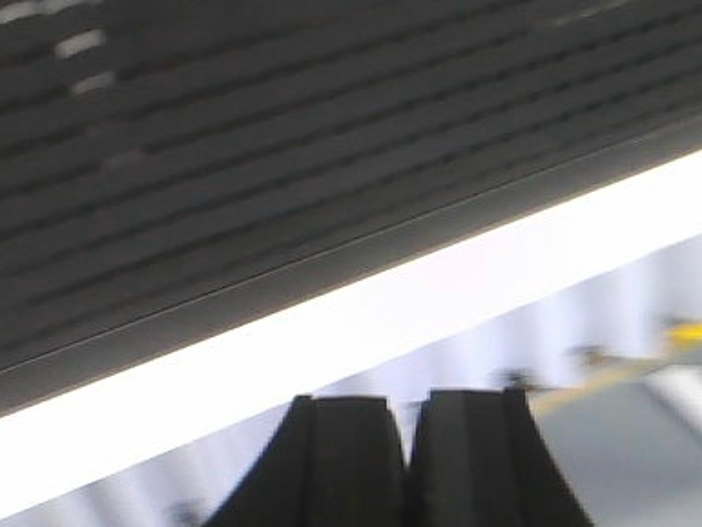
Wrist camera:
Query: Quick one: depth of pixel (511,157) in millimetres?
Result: ~430 millimeters
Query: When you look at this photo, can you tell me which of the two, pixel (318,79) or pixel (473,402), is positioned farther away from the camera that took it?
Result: pixel (318,79)
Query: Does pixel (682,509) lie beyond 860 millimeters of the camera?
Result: yes
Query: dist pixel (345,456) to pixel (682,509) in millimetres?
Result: ~1353 millimeters
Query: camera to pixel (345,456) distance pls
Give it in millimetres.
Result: ~99 millimeters
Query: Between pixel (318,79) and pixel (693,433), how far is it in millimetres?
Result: ~1240 millimeters
